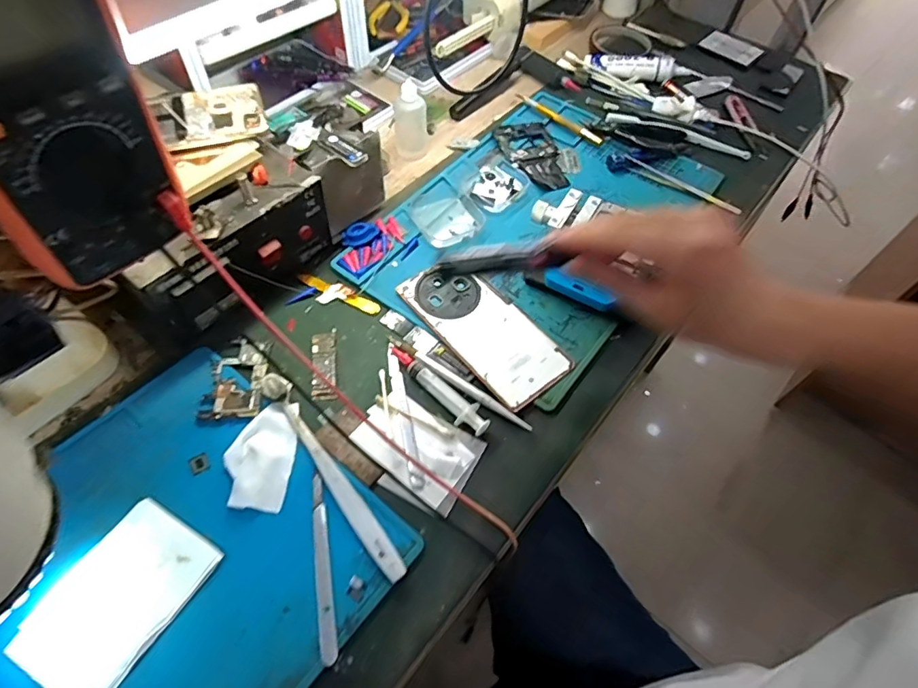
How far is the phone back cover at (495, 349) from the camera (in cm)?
46.6
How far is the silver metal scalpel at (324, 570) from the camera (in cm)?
35.2
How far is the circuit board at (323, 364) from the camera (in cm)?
44.0
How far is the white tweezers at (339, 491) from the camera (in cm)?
37.8
